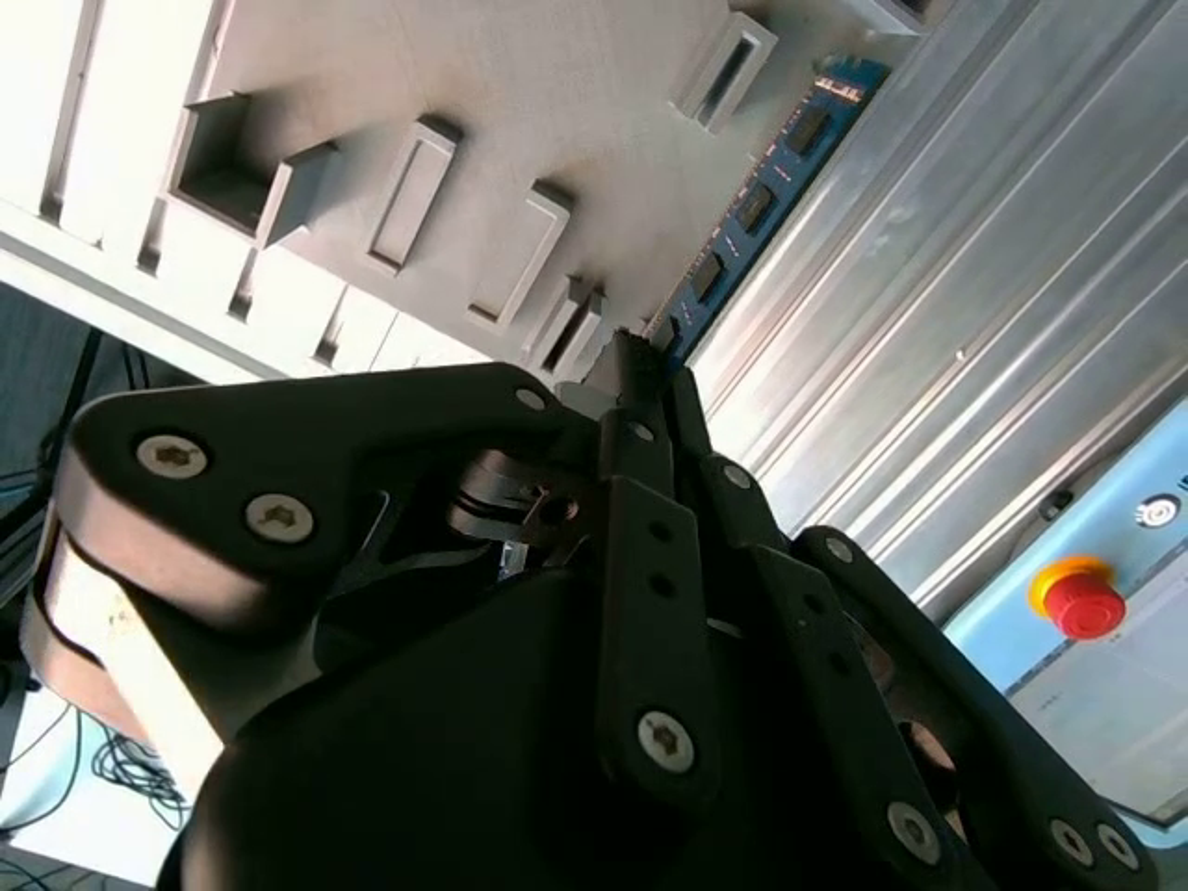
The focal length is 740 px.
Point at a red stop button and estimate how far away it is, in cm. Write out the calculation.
Location: (1081, 598)
Edges: (1060, 561), (1091, 638)
Span in the image = sqrt((1091 - 1060)**2 + (638 - 561)**2) = 83 px
Real span ~ 3.4 cm
Distance = focal length * real span / span in the image = 740 * 3.4 / 83 = 30.3 cm
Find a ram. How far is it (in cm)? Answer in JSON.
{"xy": [756, 201], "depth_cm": 15.3}
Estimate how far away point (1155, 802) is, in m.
0.414
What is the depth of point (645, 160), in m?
0.273
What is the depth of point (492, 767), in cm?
6.4
